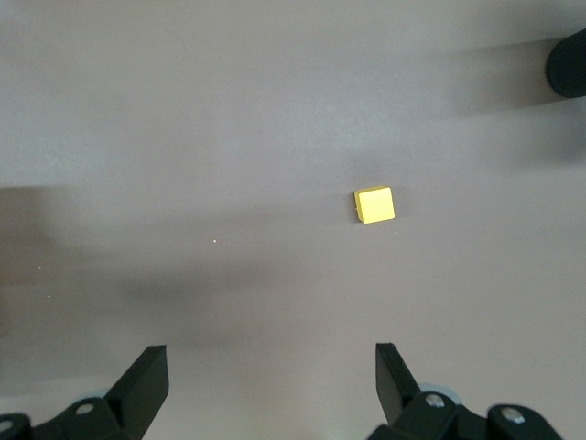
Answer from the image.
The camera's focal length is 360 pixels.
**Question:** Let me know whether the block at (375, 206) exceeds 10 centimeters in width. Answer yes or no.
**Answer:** no

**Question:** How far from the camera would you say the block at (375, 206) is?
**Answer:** 54.4 centimeters

